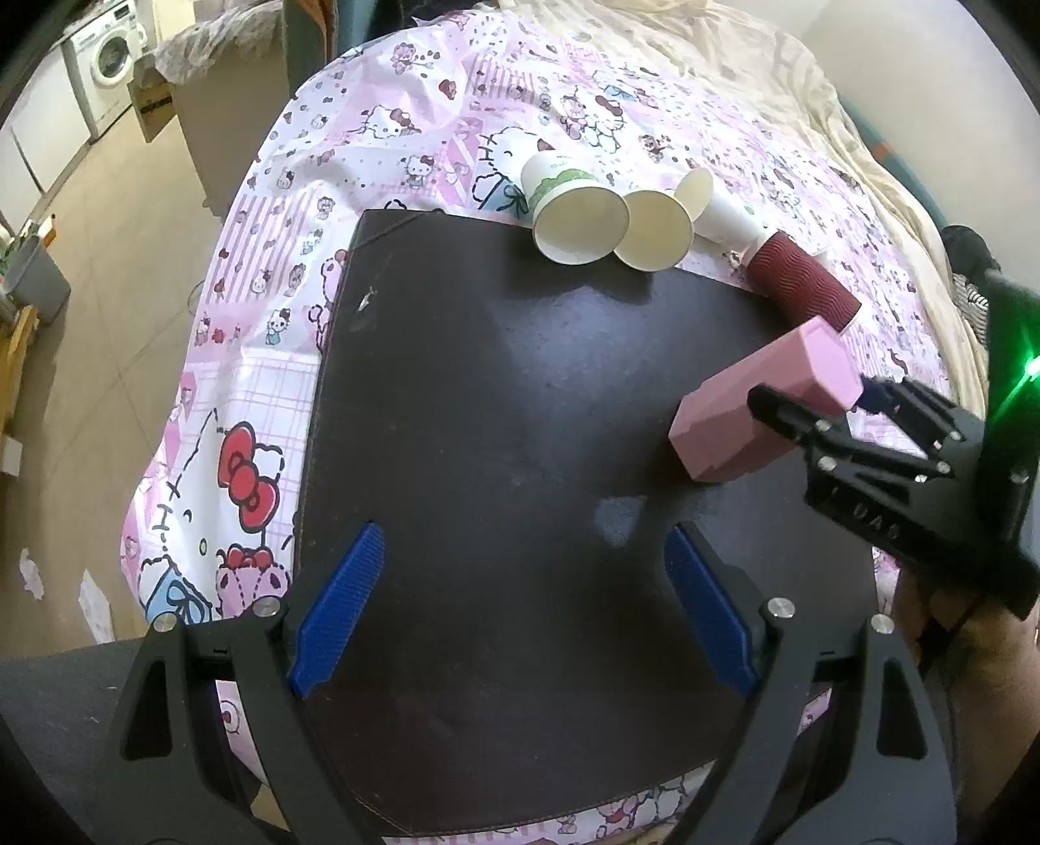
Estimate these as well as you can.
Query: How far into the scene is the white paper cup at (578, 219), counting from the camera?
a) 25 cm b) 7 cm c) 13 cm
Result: a) 25 cm
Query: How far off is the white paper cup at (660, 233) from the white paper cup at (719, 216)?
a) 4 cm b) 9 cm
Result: b) 9 cm
